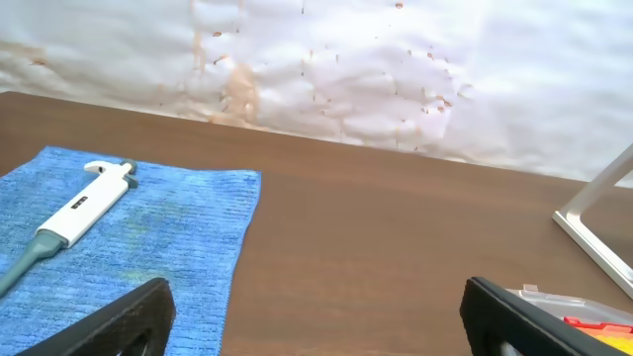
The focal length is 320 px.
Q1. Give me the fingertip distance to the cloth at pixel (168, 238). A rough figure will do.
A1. 11 in.

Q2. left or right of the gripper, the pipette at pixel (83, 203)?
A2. Left.

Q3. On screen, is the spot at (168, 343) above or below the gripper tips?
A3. Below.

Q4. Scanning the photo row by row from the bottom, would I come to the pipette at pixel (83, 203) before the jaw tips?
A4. No.

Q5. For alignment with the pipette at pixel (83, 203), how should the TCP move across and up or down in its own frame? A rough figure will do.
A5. Left: 10 in and down: 4 in.

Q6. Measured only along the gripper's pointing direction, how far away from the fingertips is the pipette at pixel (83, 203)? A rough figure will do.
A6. 8 in.

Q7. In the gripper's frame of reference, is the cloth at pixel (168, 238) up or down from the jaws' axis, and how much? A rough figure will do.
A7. Down: 5 in.

